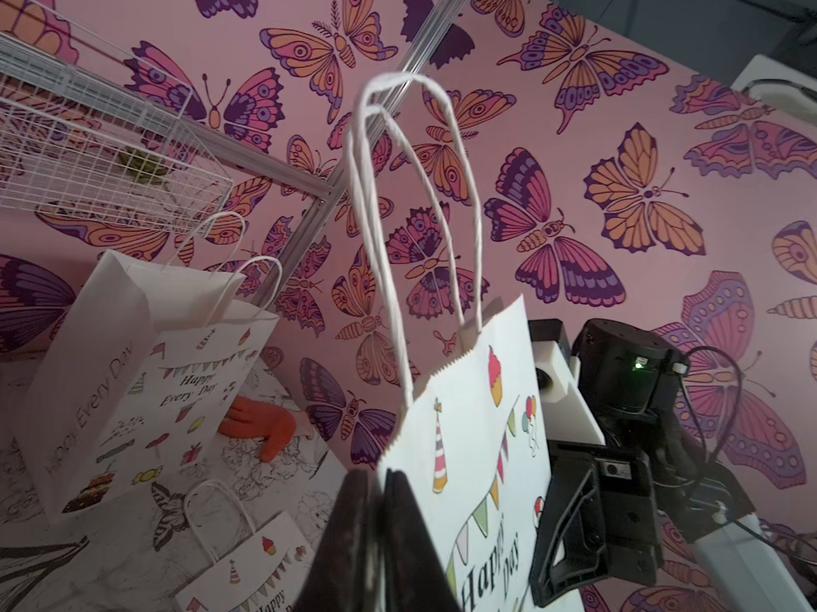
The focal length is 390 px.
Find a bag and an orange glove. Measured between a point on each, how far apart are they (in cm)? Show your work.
Bag: at (154, 350), depth: about 40.7 cm
Orange glove: at (255, 418), depth: about 75.8 cm
Difference in the image plane: about 19.0 cm
Depth difference = 75.8 - 40.7 = 35.1 cm
Total distance = sqrt(difference in the image plane^2 + depth difference^2) = sqrt(19.0^2 + 35.1^2) = 39.9 cm
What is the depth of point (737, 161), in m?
0.606
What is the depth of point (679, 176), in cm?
63.6
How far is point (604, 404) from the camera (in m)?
0.305
